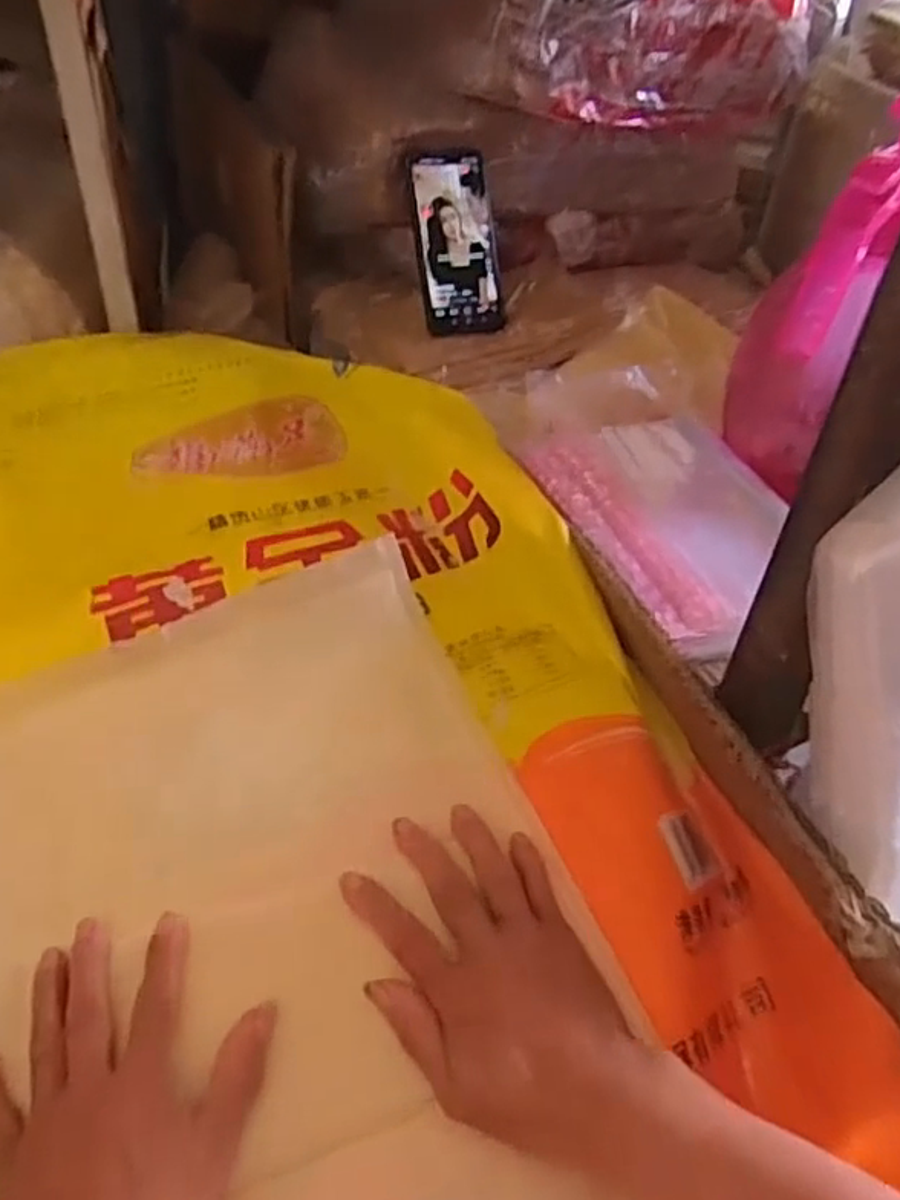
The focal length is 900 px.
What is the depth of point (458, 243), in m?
0.774
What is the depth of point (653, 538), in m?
0.606
